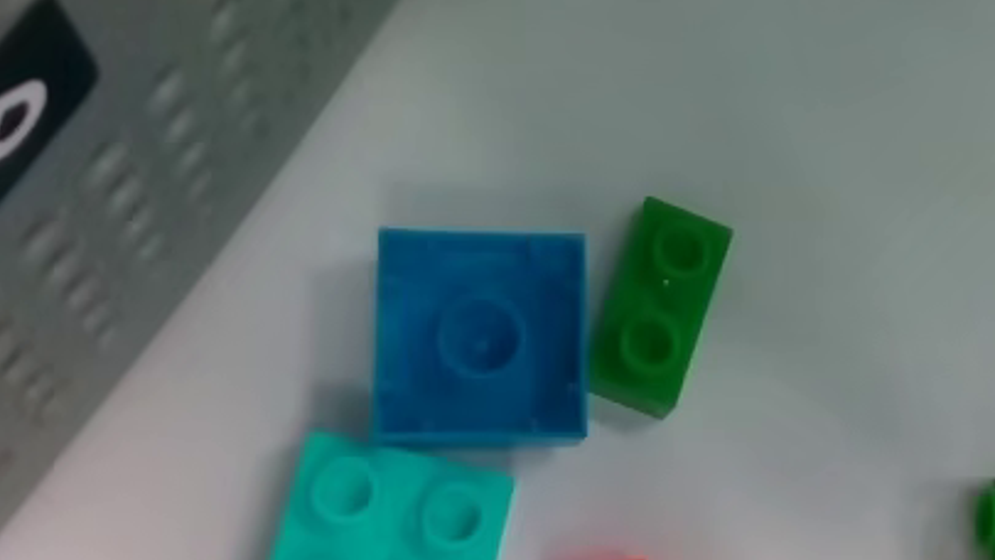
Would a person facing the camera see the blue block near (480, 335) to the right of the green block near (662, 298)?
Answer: yes
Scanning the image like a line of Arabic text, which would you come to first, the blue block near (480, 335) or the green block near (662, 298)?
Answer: the green block
